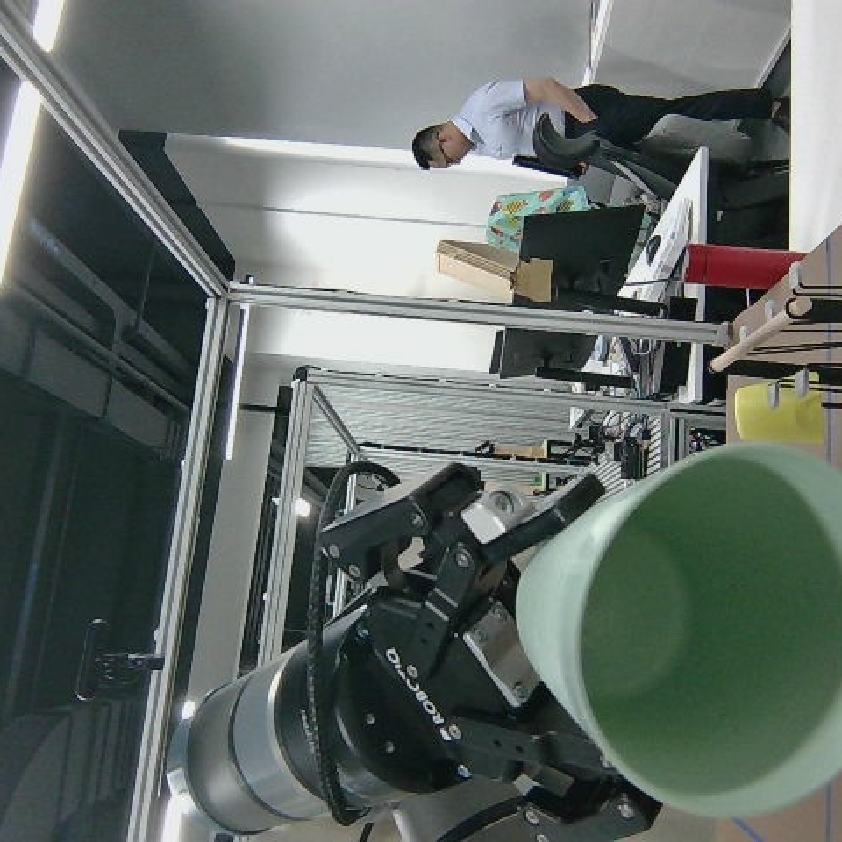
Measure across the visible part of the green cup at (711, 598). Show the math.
True size ≈ 6.9 cm
Opposite edges: (627, 489), (841, 767)
Apparent size = √((841 − 627)² + (767 − 489)²) = 351 px
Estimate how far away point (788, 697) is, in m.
0.189
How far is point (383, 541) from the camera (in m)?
0.270
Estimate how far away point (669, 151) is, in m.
2.588
